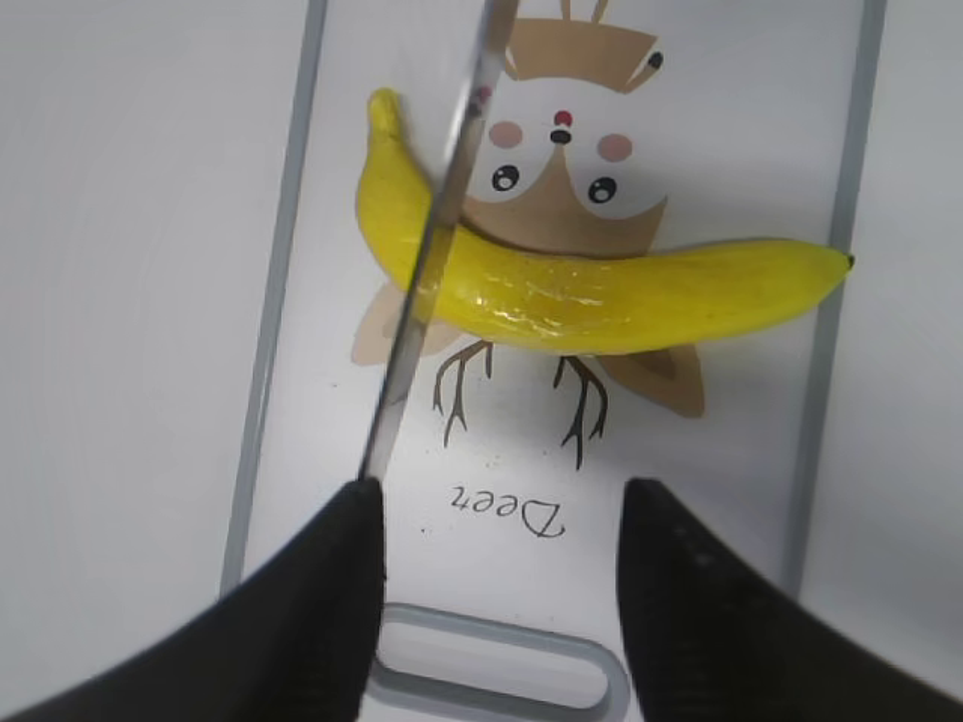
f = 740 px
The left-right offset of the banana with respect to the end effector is 0.9in to the right.
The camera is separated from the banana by 10.1in.
